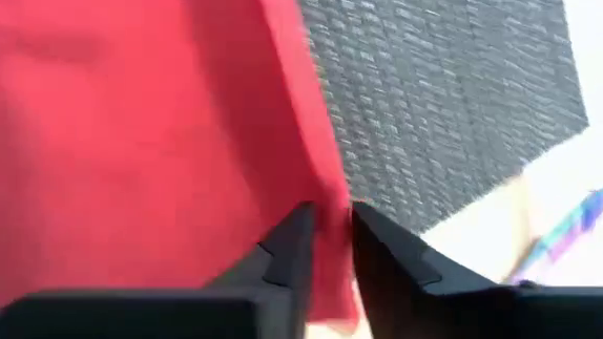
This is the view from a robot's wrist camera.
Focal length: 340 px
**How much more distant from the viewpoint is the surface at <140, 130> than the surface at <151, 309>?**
~8.1 cm.

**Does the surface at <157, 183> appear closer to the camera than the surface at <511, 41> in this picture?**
Yes.

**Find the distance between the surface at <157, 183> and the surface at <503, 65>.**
~16.0 cm.

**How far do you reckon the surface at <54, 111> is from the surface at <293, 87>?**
~7.7 cm.

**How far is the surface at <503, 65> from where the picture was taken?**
~15.7 cm.

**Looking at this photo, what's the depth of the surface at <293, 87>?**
~11.9 cm.

